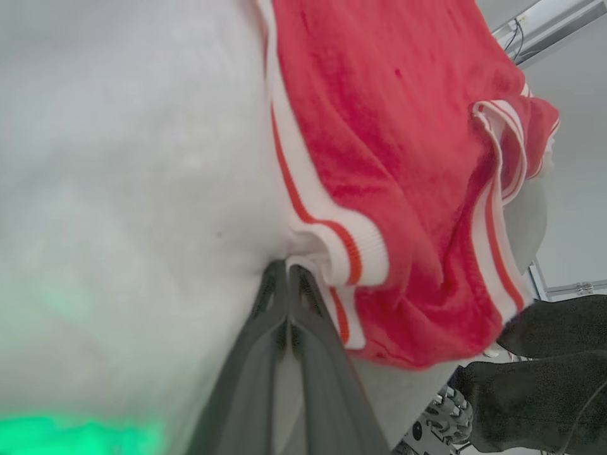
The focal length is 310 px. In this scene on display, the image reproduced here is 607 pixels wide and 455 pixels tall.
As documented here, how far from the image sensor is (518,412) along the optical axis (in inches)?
17.31

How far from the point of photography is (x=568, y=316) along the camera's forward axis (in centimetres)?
54.7

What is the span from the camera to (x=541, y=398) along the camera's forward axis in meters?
0.425

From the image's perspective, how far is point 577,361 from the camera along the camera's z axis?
1.381 ft

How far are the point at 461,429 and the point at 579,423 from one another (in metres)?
0.144

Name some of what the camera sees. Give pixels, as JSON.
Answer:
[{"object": "garment", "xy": [394, 158]}]

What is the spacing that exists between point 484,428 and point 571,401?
0.124 metres

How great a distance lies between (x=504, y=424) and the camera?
450 millimetres

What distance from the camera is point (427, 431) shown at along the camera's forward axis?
1.301 feet

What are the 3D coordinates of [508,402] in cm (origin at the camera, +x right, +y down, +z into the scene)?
(29.4, 25.2, 45.1)

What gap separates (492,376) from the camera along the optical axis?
483 millimetres

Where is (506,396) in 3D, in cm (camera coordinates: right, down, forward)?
(29.3, 24.6, 45.6)

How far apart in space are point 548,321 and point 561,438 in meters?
0.223

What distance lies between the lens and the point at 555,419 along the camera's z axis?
0.409m
